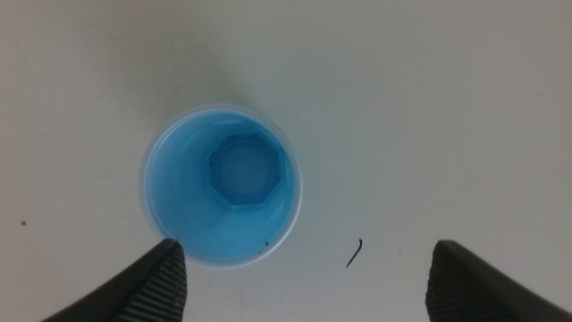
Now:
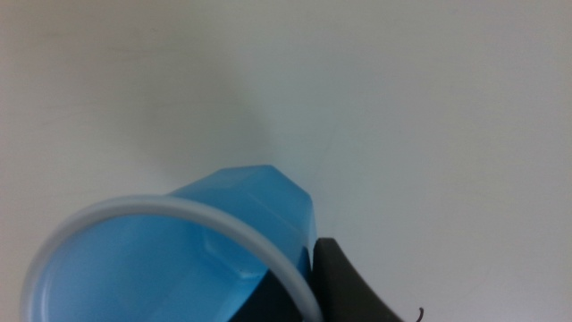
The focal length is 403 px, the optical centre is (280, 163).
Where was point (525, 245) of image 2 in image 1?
[427, 193]
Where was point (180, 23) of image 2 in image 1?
[196, 36]
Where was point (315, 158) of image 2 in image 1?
[285, 130]
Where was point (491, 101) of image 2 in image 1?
[400, 94]
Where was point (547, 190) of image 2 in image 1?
[440, 155]
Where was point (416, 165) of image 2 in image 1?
[353, 136]
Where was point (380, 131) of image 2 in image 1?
[328, 112]
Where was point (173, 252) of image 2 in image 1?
[186, 182]
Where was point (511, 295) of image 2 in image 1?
[419, 230]
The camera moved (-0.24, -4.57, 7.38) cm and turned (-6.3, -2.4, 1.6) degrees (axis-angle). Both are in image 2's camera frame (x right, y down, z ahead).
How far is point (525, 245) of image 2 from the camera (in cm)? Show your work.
Same point in image 1: (427, 193)
Lens distortion: small
With the camera's turn undone = (427, 193) rotated by (6.3, 2.4, -1.6) degrees = (446, 144)
Shift in y = 144 - 245 = -101 px
Pixels from centre = 144 - 163 = -19 px
Depth = (focal length * move down - pixels from centre * move ahead) / shift = (403 * (-4.57) - (-19) * 7.38) / (-101) = (-1841.71 - (-140.22)) / (-101) = -1701.49 / (-101) = 16.8 cm
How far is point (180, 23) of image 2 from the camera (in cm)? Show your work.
Same point in image 1: (196, 36)
Lens distortion: small
With the camera's turn undone = (196, 36) rotated by (6.3, 2.4, -1.6) degrees = (206, -11)
Shift in y = -11 - 23 = -34 px
Pixels from centre = -11 - 163 = -174 px
Depth = (focal length * move down - pixels from centre * move ahead) / shift = (403 * (-4.57) - (-174) * 7.38) / (-34) = (-1841.71 - (-1284.12)) / (-34) = -557.59 / (-34) = 16.4 cm
